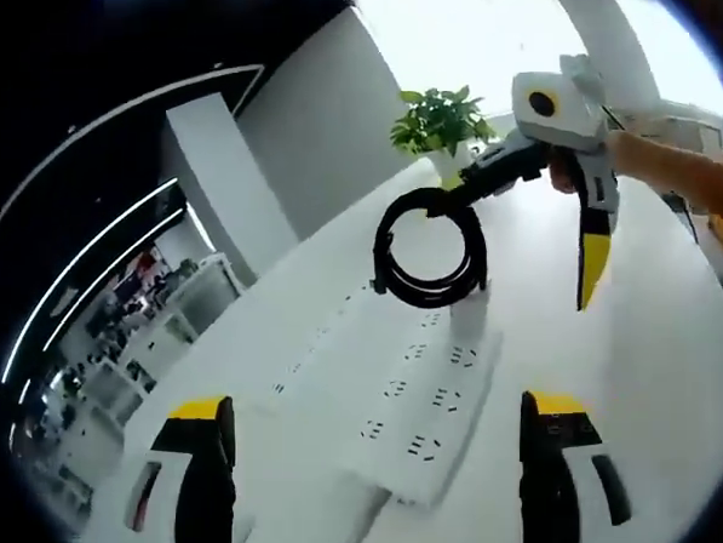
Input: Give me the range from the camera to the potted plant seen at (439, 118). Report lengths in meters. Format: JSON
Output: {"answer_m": 0.692}
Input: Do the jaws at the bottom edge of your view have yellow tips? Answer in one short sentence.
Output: Yes, both jaws have yellow tips.
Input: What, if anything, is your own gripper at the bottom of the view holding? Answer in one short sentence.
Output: My gripper is open and isn't holding anything.
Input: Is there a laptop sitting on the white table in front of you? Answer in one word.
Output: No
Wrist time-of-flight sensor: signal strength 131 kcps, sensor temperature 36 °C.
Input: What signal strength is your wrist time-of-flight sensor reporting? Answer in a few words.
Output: 131 kcps
